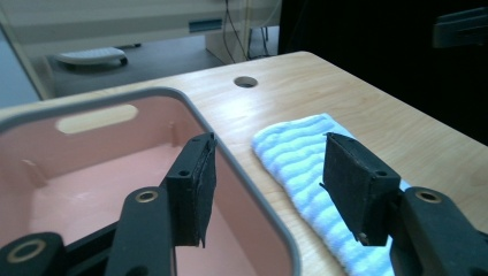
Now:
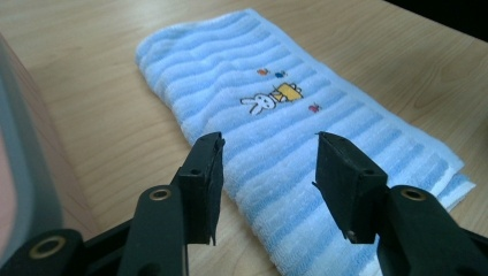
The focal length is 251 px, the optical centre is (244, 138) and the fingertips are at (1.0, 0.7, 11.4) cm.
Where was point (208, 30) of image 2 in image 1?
[299, 127]
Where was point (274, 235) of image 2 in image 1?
out of view
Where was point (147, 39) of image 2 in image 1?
[262, 132]
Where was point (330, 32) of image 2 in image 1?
[382, 134]
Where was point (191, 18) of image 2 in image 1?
[288, 119]
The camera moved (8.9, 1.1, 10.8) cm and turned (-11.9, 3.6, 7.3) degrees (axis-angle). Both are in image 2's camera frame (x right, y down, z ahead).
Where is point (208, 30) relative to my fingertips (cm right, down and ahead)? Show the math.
In image 1: (299, 127)
Lens distortion: small
With the camera's turn undone = (299, 127) rotated by (11.9, -3.6, -7.3) degrees = (279, 68)
Parallax in x = 279 - 208 = 71 px
Pixels from centre = 279 - 244 = 35 px
Depth = (focal length × move right - pixels from centre × move ahead) / parallax = (251 × 8.9 - 35 × 10.8) / 71 = (2233.9 - 378) / 71 = 1855.9 / 71 = 26.1 cm
Right of the camera = (x - centre x) × depth / focal length = (208 - 244) × 26.1 / 251 = -3.7 cm
Down from the camera = (y - centre y) × depth / focal length = (30 - 138) × 26.1 / 251 = -11.2 cm
Offset = (right, down, depth) - fingertips = (-3.7, -11.2, 26.1) - (1.0, 0.7, 11.4) = (-4.7, -11.9, 14.7) cm
Would the fingertips close on that exact spot? no
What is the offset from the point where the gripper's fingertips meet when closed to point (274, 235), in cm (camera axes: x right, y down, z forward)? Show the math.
In image 1: out of view, so can't triangulate
Depth ≈ 14.3 cm
Right of the camera = (x - centre x) × depth / focal length = (274 - 244) × 14.3 / 251 = 1.7 cm
Down from the camera = (y - centre y) × depth / focal length = (235 - 138) × 14.3 / 251 = 5.5 cm
Offset = (right, down, depth) - fingertips = (1.7, 5.5, 14.3) - (1.0, 0.7, 11.4) = (0.7, 4.8, 2.9) cm
Would the fingertips close on that exact spot? no
